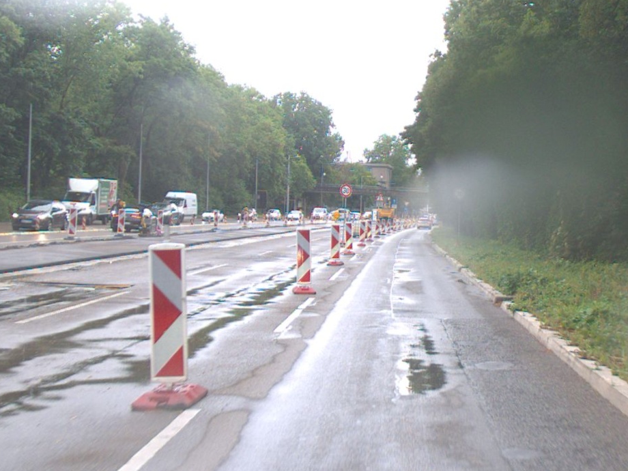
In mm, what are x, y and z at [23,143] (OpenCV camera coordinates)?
(-18618, -5648, 73229)

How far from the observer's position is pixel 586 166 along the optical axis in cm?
2881

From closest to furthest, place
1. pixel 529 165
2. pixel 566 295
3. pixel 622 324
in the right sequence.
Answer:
1. pixel 622 324
2. pixel 566 295
3. pixel 529 165

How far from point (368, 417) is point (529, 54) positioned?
99.0ft

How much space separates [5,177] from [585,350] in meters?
64.4

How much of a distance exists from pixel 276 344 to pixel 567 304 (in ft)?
15.1

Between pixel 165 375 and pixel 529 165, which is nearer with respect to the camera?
pixel 165 375

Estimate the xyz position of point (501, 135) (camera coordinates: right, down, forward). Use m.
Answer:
(6.61, -3.36, 38.48)

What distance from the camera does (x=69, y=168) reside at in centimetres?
7795

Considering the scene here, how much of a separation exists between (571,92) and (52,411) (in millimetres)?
23445

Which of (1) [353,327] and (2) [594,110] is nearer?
(1) [353,327]

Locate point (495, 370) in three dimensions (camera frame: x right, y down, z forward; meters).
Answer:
(1.91, 1.36, 11.54)

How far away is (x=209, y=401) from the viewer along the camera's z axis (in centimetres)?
938

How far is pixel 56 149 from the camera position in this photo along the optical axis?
74.6 meters

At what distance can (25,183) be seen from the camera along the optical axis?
7767 cm

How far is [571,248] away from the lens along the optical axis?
32025 mm

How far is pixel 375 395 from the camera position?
9.71 m

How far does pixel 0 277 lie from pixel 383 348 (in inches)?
556

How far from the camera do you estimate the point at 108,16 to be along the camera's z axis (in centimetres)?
8151

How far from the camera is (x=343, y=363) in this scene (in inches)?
472

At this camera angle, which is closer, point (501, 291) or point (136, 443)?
point (136, 443)

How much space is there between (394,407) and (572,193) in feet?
78.7

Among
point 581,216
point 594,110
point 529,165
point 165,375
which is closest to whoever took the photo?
point 165,375
